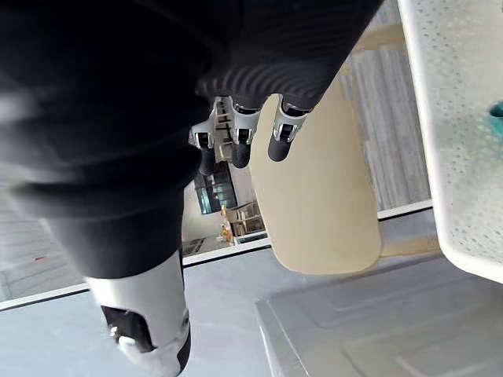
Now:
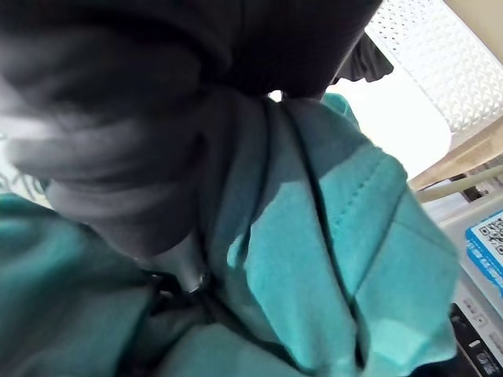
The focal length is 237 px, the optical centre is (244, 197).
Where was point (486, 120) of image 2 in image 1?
out of view
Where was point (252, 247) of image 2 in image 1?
out of view
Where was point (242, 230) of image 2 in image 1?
out of view
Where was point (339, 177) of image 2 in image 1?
out of view
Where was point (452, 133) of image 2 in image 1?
out of view
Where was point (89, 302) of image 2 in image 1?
out of view
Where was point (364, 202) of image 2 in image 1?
out of view
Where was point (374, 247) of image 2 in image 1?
out of view
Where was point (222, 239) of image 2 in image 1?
out of view
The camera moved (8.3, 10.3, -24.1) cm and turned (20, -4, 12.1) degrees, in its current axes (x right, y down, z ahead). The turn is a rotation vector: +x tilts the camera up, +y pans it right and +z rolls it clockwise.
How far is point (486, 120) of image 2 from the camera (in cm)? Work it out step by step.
Match in image 1: out of view, so can't triangulate
Depth ≈ 28.2 cm
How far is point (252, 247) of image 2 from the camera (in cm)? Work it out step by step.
Match in image 1: out of view, so can't triangulate
Depth ≈ 6.6 cm
